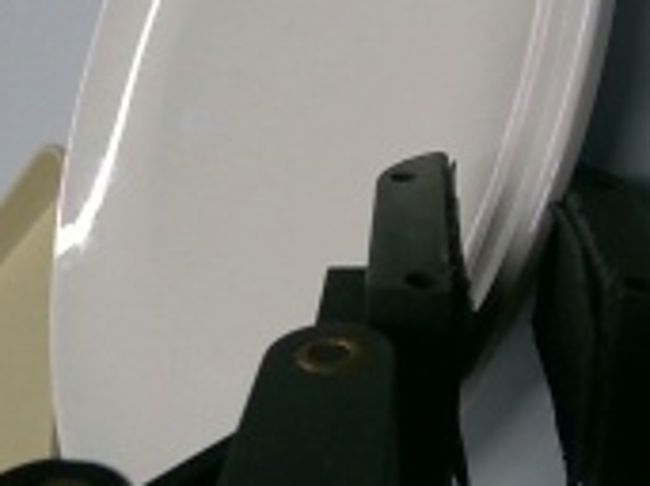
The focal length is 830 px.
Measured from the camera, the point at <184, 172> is 8.3 in away.
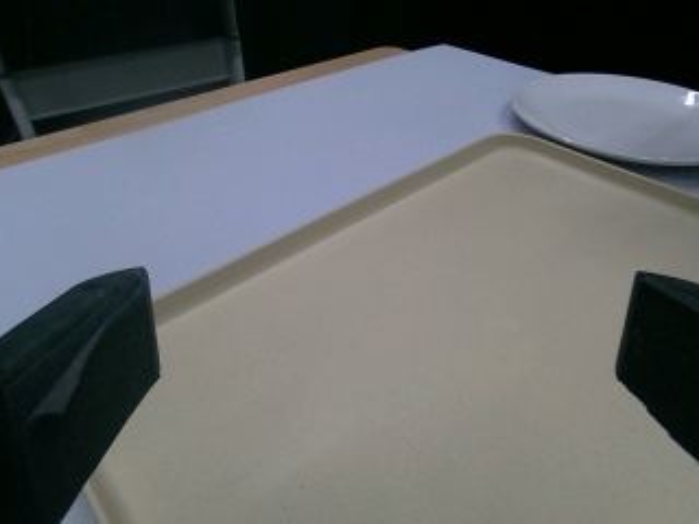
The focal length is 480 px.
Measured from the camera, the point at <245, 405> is 8.1 in away.
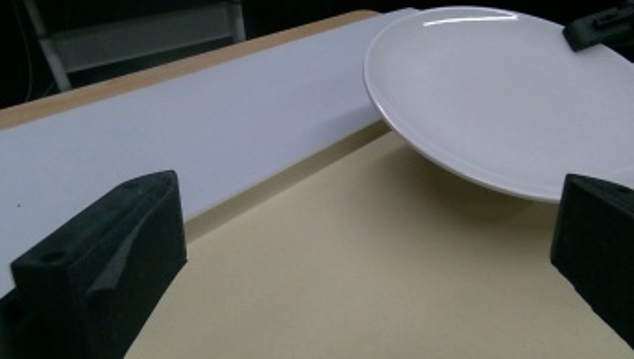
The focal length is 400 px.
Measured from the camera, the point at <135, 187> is 3.1 in away.
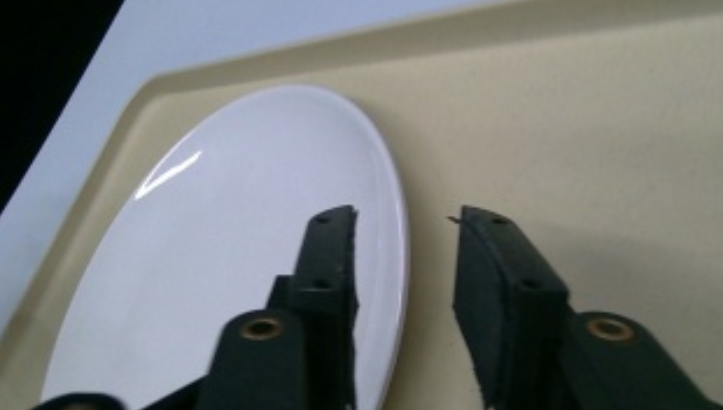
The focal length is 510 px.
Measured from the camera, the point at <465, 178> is 6.3 in away.
